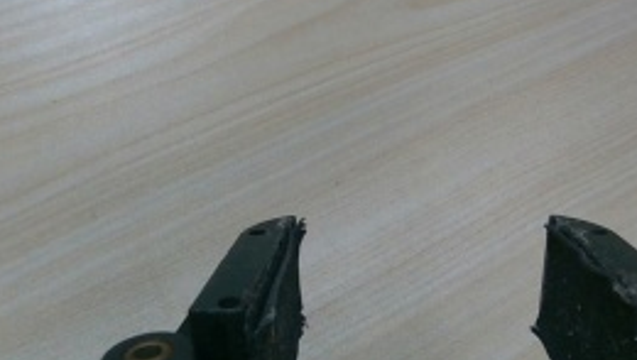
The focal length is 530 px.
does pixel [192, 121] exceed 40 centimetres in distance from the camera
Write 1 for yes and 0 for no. 0
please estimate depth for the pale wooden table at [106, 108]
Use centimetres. Roughly 19.0 centimetres.
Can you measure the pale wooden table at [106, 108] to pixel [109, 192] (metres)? Roughly 0.032 metres.
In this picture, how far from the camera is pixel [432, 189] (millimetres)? Roughly 174 millimetres.
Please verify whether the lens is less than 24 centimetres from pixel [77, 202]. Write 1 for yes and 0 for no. 1
